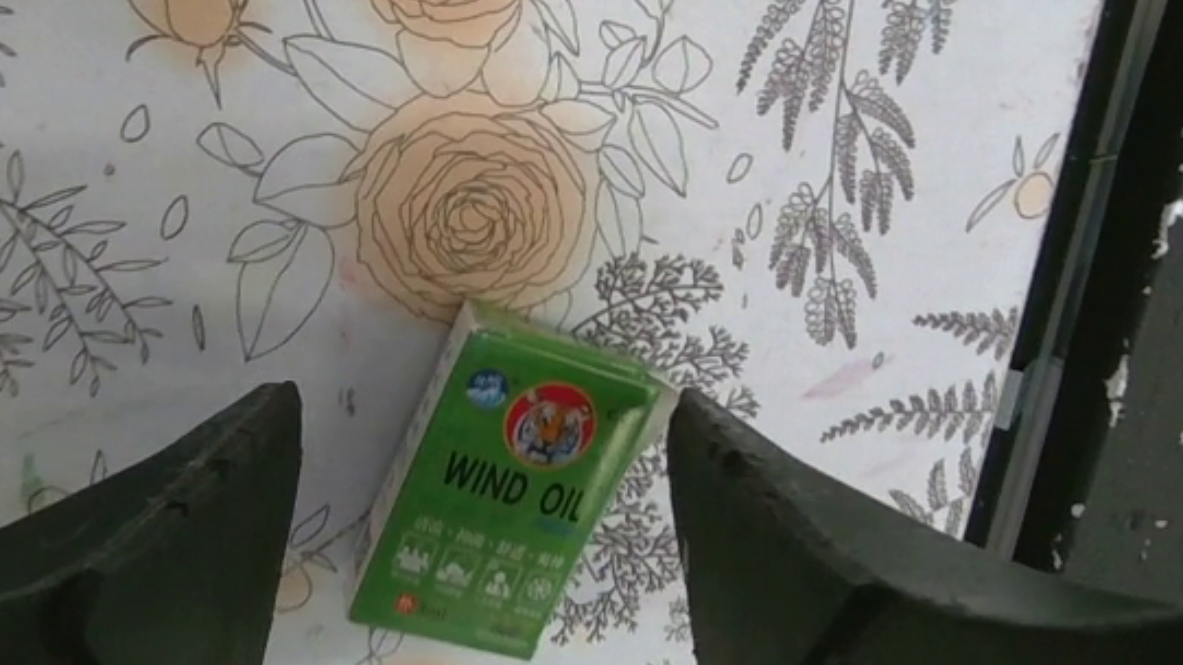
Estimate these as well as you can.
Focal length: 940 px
**Estimate the green Wind Oil box's real width, not how big it looks in the image. Roughly is fine.**
4 centimeters

